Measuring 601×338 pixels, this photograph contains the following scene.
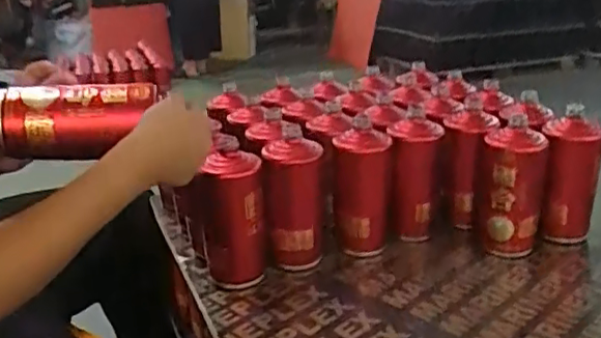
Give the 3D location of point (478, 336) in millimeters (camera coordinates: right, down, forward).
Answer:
(202, 190, 704)

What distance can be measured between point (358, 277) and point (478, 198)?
0.697ft

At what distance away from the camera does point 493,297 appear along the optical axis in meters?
0.77

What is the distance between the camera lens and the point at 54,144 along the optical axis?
26.03 inches

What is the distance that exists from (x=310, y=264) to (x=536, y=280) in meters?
0.29

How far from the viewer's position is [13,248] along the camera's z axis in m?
0.54

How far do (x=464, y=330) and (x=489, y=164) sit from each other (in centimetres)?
23.6

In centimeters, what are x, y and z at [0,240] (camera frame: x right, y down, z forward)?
(-25.8, 6.1, 53.4)

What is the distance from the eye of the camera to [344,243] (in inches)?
33.35

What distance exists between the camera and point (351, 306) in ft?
2.49

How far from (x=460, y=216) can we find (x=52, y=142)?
1.841 feet

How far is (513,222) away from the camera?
847 mm

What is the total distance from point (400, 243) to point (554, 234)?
0.710 ft

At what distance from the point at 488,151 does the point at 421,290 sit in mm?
208

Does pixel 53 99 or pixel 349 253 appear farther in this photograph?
pixel 349 253

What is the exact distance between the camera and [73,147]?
0.67 metres

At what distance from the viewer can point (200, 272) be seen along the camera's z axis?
0.84m

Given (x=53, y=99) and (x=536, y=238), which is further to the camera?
(x=536, y=238)

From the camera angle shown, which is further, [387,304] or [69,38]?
[69,38]

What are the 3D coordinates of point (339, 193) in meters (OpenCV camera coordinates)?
(0.054, 0.034, 0.856)

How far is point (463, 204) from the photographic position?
0.90 metres

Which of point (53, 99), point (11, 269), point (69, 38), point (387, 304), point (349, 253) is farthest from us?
point (69, 38)

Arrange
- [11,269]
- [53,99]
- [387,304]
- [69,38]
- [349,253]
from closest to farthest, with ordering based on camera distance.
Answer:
[11,269], [53,99], [387,304], [349,253], [69,38]
